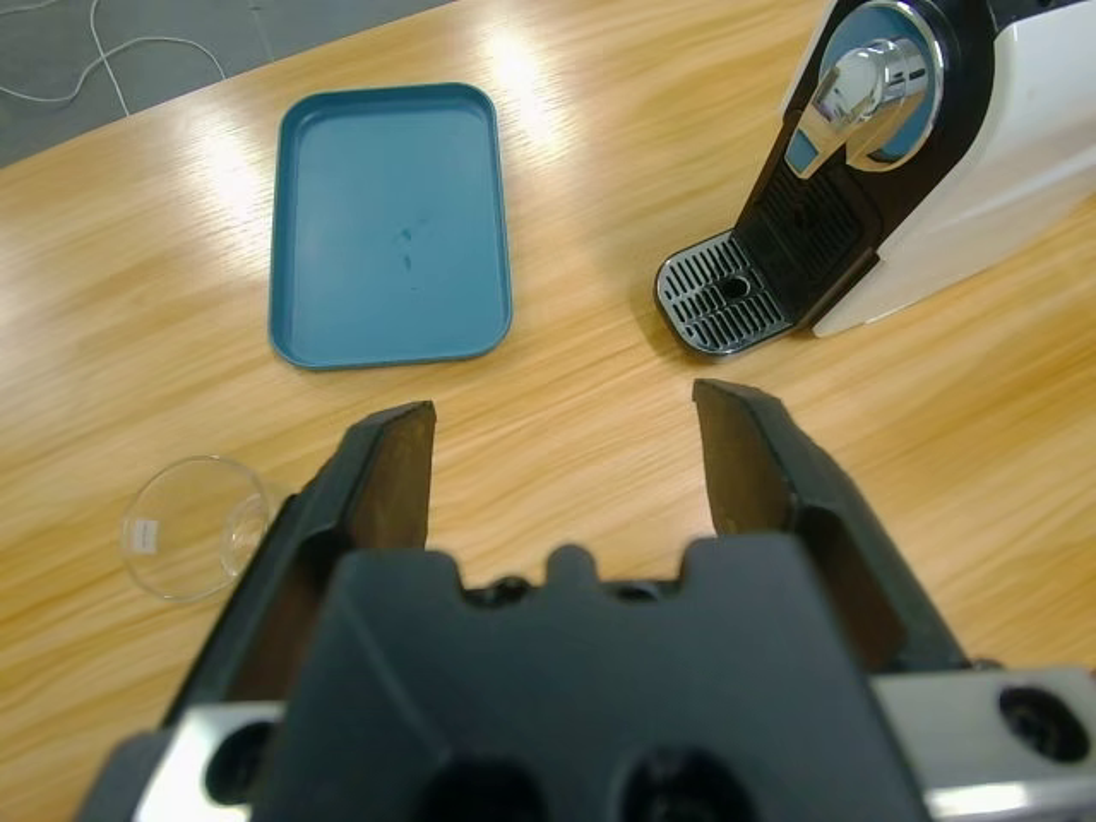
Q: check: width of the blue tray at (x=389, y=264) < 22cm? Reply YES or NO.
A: YES
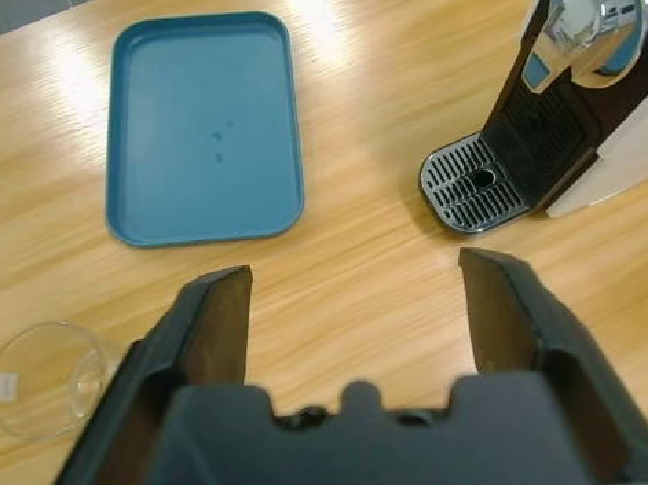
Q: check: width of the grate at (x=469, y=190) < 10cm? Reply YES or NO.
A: YES
